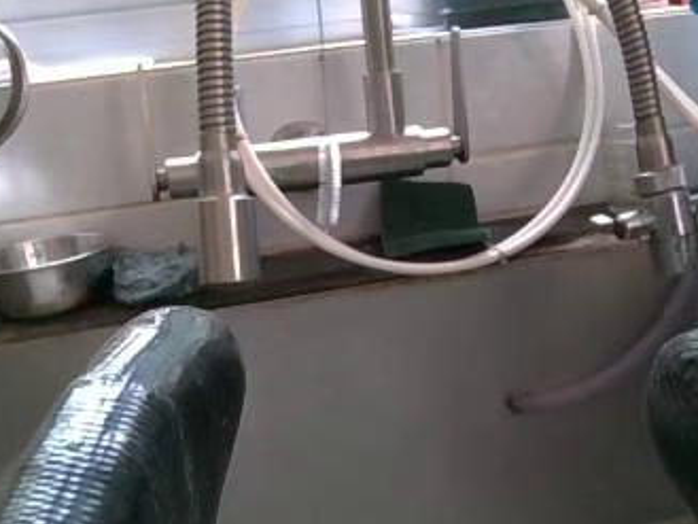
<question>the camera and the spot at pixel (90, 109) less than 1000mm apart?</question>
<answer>Yes</answer>
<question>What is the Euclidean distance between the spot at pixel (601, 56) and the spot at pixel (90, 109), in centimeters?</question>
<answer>Approximately 32.2cm</answer>
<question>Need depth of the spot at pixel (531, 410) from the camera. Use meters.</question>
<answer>Approximately 0.548m</answer>
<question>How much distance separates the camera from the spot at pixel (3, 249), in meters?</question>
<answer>Approximately 0.520m</answer>
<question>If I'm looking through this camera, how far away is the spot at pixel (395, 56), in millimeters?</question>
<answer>Approximately 515mm</answer>
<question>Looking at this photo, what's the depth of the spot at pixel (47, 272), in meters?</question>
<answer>Approximately 0.480m</answer>
